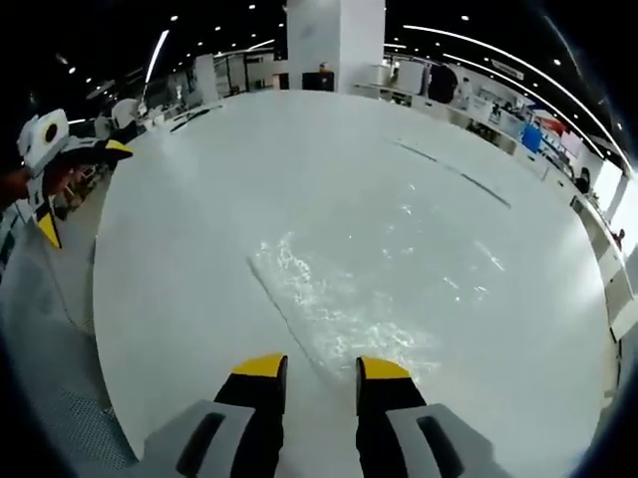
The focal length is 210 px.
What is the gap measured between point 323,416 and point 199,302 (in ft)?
0.419

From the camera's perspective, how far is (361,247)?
0.189m

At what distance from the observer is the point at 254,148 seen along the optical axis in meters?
0.345

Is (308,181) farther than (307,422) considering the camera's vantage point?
Yes

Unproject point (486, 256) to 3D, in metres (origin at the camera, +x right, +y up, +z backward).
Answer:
(0.190, -0.001, -0.183)

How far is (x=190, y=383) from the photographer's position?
10.7 centimetres

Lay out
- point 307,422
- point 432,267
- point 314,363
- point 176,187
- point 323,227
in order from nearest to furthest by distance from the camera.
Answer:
point 307,422 < point 314,363 < point 432,267 < point 323,227 < point 176,187

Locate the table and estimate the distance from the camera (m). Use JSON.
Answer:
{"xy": [199, 199], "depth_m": 0.243}

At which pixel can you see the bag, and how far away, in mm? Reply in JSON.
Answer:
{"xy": [348, 298], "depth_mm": 156}

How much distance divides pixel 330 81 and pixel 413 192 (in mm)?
2512

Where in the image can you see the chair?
[44, 330]

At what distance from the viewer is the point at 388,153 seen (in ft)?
1.092

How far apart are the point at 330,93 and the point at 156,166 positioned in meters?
1.034

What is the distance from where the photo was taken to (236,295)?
156mm

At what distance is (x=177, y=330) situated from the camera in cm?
13.3

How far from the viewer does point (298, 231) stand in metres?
0.201

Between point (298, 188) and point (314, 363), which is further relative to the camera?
point (298, 188)

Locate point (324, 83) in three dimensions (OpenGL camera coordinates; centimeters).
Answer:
(5.1, 197.7, -180.6)

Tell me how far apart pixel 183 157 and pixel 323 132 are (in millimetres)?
316

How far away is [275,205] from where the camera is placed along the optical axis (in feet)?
0.748
